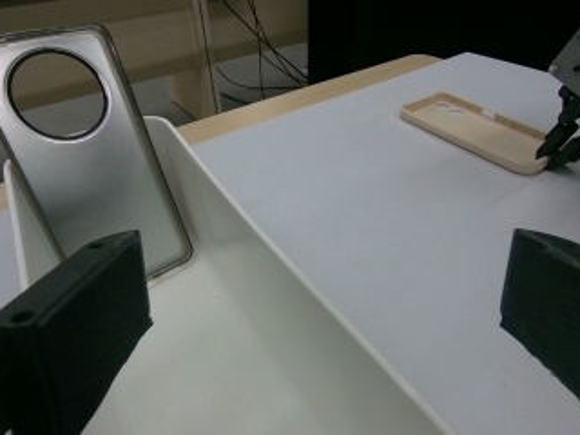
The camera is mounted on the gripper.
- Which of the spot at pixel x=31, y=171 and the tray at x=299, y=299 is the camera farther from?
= spot at pixel x=31, y=171
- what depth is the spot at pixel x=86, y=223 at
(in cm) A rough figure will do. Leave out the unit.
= 25
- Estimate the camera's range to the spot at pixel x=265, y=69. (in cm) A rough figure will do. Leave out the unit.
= 208
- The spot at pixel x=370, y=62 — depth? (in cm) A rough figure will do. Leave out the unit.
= 148
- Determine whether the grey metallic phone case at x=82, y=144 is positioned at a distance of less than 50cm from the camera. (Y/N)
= Y
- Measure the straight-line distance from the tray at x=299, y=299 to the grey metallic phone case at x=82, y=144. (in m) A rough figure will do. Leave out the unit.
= 0.18
